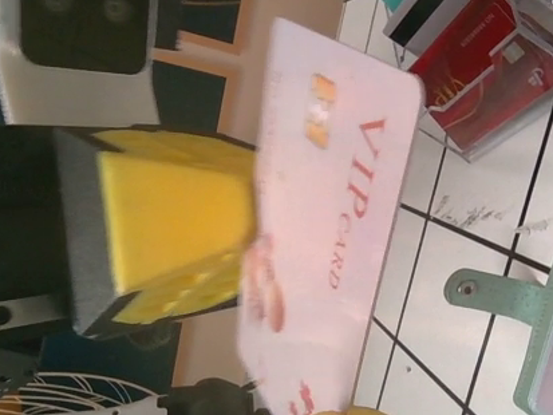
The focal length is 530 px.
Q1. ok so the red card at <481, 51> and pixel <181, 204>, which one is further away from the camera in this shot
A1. the red card at <481, 51>

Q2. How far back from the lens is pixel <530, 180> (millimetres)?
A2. 286 mm

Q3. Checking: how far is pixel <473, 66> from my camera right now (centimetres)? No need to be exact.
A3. 29 cm

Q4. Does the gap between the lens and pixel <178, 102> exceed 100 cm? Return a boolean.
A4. false

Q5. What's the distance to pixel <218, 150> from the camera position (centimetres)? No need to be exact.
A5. 15 cm

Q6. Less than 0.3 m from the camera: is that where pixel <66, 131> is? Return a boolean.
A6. true

